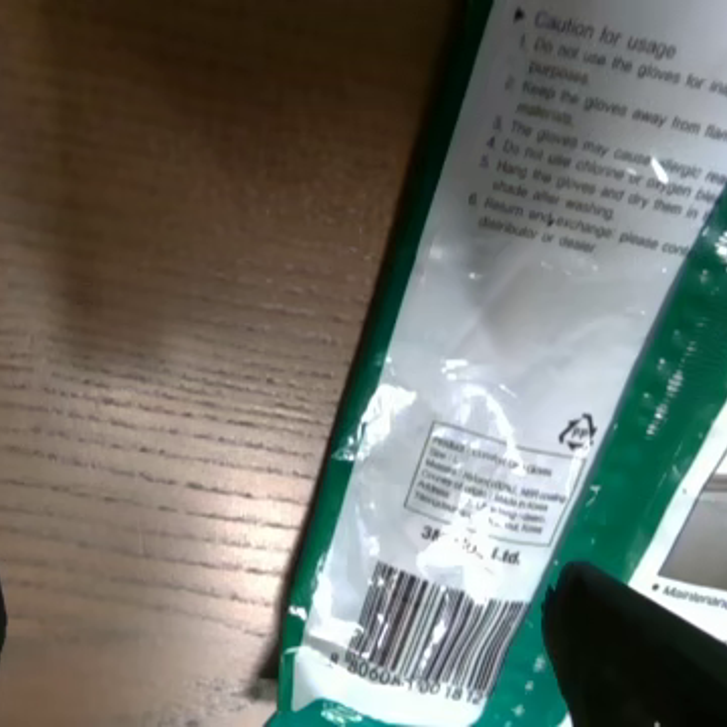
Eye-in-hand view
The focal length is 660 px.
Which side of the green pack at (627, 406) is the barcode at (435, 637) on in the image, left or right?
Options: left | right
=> left
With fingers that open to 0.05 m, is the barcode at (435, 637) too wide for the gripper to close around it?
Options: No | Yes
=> No
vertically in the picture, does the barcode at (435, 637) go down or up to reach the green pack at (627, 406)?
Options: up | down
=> up
